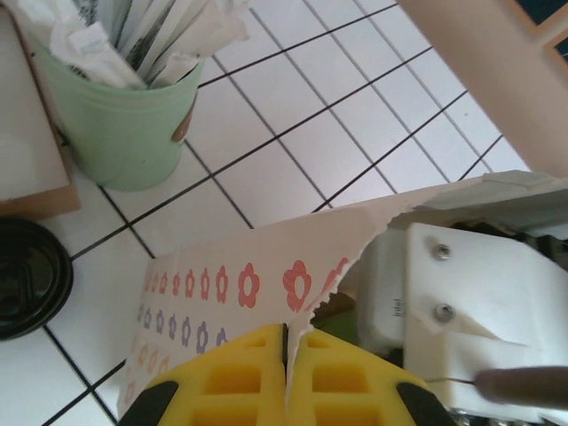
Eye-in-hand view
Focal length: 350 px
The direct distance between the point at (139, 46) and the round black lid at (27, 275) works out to 19.6 centimeters.
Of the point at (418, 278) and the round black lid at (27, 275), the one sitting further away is the round black lid at (27, 275).
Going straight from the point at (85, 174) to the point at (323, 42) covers 38.0 centimeters.
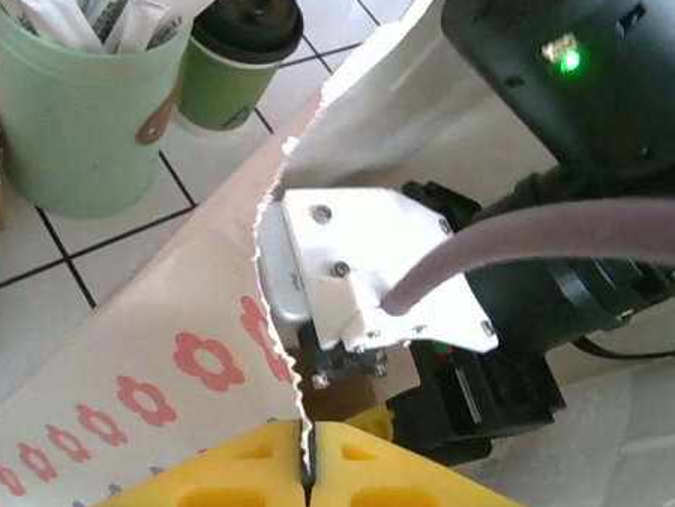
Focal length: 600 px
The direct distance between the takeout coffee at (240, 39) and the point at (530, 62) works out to 27.5 centimeters.
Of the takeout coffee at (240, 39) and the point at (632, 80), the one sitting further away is the takeout coffee at (240, 39).
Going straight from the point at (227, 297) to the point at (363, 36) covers 56.2 centimeters.
